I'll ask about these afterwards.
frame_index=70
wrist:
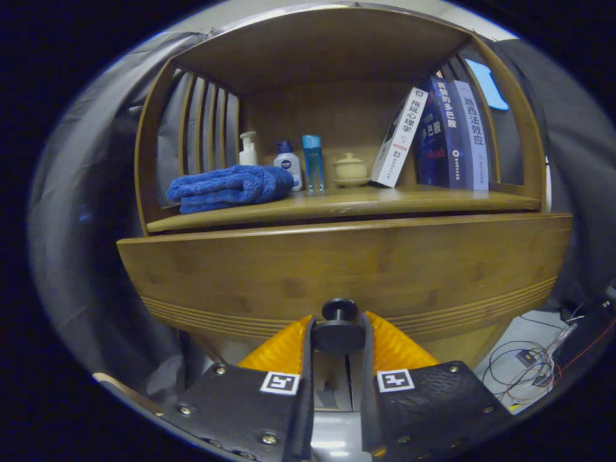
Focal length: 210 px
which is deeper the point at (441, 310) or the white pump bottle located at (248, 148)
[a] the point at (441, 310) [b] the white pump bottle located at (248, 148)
b

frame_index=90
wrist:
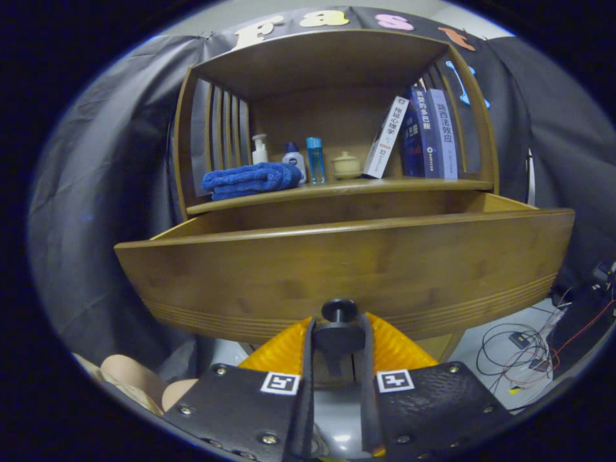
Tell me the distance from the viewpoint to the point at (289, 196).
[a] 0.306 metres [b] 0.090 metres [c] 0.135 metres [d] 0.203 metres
a

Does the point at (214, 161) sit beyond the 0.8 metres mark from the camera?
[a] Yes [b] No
b

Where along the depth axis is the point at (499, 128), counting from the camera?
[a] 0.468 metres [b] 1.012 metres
a

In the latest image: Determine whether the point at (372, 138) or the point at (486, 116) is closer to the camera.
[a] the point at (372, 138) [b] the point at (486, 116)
b

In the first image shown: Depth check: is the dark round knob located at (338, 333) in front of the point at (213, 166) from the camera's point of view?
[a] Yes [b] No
a

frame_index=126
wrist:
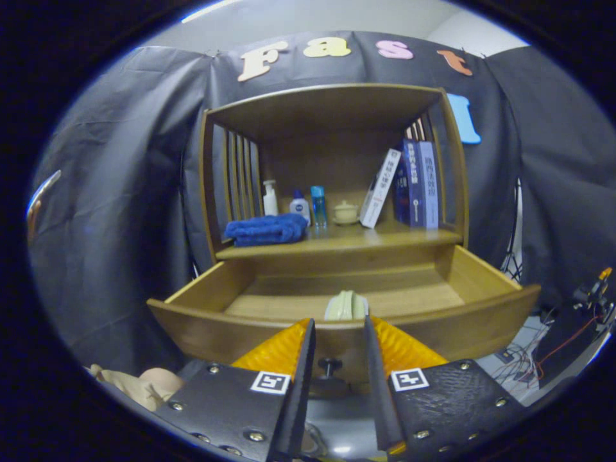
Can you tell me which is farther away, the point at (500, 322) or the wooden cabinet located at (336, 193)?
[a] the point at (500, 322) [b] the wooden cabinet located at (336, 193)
b

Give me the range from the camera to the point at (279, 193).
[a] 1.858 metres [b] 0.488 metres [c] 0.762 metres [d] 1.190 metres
c

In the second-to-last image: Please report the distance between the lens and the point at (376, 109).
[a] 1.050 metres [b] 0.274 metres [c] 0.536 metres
c

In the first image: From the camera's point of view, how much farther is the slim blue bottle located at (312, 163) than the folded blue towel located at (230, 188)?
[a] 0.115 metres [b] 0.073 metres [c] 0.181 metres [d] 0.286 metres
c

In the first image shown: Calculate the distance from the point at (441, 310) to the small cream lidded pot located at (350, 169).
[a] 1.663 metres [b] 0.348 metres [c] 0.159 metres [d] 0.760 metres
b

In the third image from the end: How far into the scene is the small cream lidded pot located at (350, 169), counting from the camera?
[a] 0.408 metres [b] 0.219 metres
a

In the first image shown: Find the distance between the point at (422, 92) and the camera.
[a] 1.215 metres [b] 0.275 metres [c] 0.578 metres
b

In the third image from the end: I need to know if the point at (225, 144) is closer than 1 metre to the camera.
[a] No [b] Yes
b

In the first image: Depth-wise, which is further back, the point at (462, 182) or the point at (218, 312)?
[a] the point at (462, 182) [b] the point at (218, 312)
a

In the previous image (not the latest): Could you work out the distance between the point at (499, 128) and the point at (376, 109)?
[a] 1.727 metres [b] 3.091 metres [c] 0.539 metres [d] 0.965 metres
c

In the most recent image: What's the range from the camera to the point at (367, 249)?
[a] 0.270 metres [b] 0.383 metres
b

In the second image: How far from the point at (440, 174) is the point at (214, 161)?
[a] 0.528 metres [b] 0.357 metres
a

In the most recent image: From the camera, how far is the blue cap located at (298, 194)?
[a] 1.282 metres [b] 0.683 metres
b

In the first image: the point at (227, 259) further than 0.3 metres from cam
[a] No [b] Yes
a

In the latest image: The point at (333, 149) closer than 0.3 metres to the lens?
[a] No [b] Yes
a

